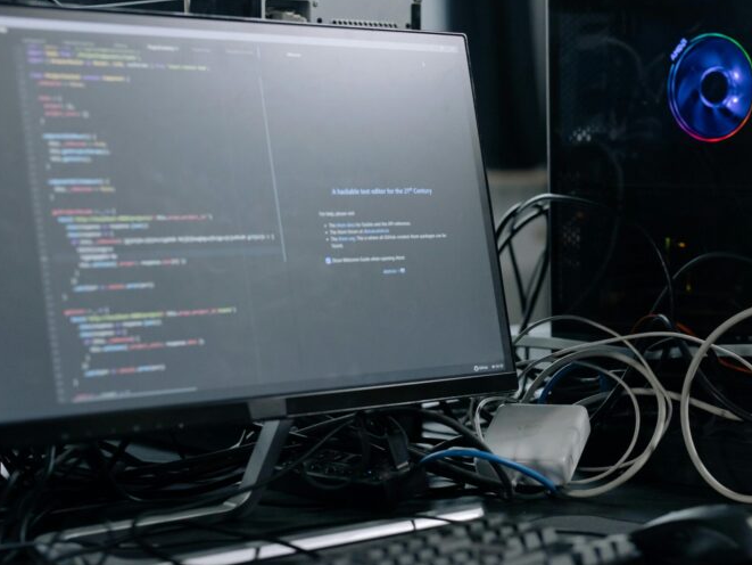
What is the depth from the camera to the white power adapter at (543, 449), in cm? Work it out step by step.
Opposite edges: (483, 439), (588, 439)
True size parallel to the image plane ≈ 8.4 cm
Apparent size = 588 - 483 = 105 px
Focal length ≈ 1310 px
Distance = focal length * true size / apparent size = 1310 * 8.4 / 105 = 104.8 cm
